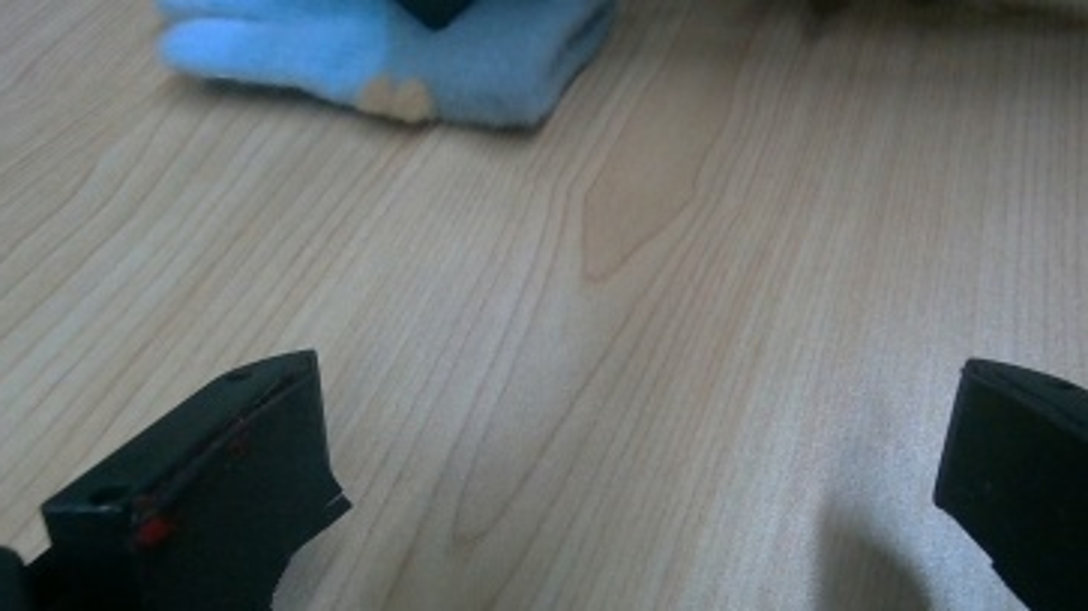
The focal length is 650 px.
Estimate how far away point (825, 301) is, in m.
0.13
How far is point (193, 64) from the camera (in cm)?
17.1
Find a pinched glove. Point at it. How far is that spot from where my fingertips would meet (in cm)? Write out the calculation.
Where the fingertips would meet: pixel (627, 403), depth ≈ 11.4 cm
Pinched glove: pixel (388, 52), depth ≈ 16.1 cm
Forward = object depth − fingertip depth = 16.1 − 11.4 = 4.7 cm
Right of the fingertips ≈ -5.6 cm
Down from the fingertips ≈ -8.4 cm
Distance = √(forward² + right² + down²) = √(4.7² + (-5.6)² + (-8.4)²) = 11.1 cm
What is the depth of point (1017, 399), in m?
0.07
